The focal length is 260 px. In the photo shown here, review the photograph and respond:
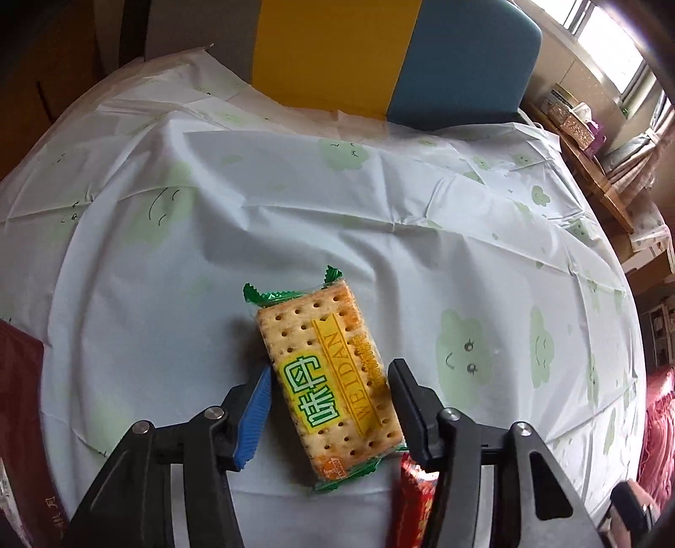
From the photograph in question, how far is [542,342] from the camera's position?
0.540ft

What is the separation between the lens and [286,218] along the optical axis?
15.5cm

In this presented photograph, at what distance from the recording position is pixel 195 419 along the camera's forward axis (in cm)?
6.8

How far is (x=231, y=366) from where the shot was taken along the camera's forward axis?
0.395 feet

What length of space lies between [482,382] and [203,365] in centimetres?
16.7

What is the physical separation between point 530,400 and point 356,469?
0.149 m

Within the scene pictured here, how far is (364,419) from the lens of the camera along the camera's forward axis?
10.2cm

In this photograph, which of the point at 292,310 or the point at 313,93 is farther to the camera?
the point at 313,93

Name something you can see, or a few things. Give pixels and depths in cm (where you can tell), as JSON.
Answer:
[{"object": "cloud-print tablecloth", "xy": [295, 202], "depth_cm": 16.3}, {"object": "dark red box", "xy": [21, 401]}, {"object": "cracker packet", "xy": [327, 380], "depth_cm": 10.7}, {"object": "red candy", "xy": [416, 498], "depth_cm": 9.9}]

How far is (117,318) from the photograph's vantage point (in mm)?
112

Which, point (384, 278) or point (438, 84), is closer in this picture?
point (384, 278)

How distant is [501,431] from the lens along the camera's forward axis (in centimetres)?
6.5

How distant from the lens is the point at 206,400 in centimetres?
11.1

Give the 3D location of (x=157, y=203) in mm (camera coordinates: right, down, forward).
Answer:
(-114, -59, 135)

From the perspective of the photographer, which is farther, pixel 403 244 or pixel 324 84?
pixel 324 84

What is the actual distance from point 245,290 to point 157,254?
0.214 ft

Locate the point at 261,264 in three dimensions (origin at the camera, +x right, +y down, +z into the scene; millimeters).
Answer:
(-39, -17, 141)

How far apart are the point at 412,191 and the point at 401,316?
10.5cm
